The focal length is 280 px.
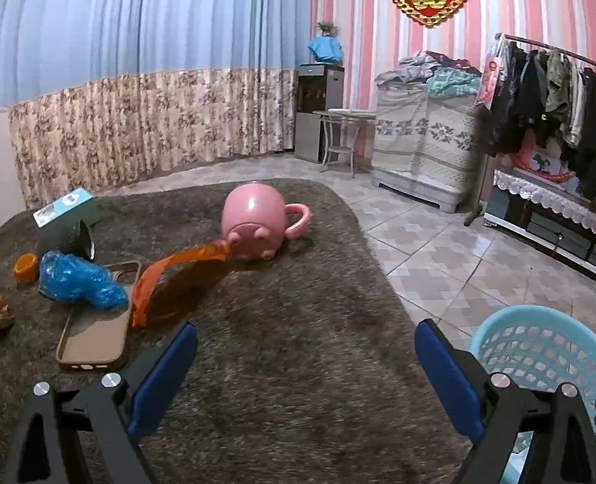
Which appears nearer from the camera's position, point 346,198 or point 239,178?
point 346,198

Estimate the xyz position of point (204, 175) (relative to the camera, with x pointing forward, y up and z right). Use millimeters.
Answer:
(2325, 582, -813)

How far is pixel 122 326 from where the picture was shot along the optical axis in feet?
0.706

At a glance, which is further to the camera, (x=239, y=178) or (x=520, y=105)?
(x=239, y=178)

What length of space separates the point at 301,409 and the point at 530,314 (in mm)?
278

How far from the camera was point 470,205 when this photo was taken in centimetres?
183.0

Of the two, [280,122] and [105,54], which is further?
[280,122]

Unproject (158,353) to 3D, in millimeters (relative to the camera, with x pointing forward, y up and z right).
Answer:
(81, -37, -47)

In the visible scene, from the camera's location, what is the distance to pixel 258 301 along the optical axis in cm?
25.6

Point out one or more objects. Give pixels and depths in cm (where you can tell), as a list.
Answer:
- pink pig-shaped mug (255,222): 29.2 cm
- light blue mesh basket (565,366)
- orange bag (149,277): 21.4 cm
- tan phone case (96,330): 20.4 cm

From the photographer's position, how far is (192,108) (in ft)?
7.285

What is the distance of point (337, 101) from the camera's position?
2.552 metres

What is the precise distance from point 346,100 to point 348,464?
2949 millimetres

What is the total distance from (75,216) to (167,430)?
1.208 feet

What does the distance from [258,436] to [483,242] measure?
170.9cm

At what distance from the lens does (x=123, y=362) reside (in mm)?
182

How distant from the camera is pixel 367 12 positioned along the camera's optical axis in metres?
1.980

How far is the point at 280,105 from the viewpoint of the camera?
8.875 ft
